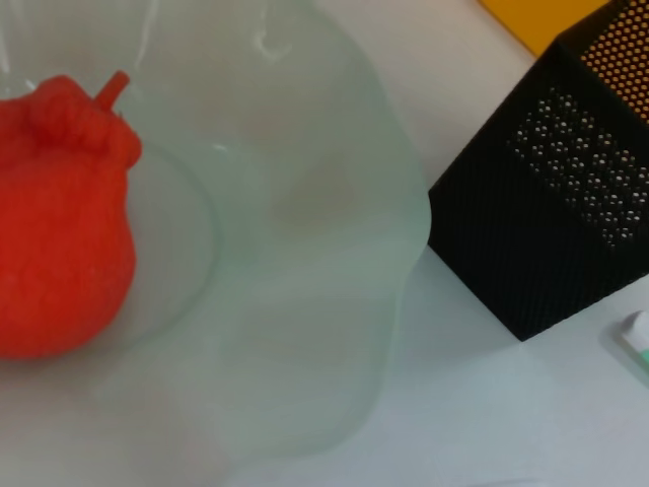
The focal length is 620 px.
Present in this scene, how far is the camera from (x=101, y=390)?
0.209 m

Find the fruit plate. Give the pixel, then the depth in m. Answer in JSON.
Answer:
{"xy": [335, 305], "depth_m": 0.240}

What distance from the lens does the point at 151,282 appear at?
231 mm

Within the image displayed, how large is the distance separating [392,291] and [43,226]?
131 mm

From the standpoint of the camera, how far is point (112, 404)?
208 millimetres

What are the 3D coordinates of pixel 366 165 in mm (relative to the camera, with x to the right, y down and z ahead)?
(20, -34, 258)

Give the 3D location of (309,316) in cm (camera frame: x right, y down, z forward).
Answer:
(-0.3, 2.7, 23.8)

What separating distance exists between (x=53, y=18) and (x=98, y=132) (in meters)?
0.104

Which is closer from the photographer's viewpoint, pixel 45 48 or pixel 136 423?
pixel 136 423

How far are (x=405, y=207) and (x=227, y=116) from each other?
0.086 meters

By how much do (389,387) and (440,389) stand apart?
0.021 m

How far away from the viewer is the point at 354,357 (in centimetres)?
23.5

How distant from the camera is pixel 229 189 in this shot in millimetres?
255

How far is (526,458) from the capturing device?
0.236 metres

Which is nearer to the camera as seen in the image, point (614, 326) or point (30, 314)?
point (30, 314)

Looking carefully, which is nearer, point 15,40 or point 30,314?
point 30,314

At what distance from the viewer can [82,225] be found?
176mm

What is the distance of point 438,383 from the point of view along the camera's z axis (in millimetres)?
241
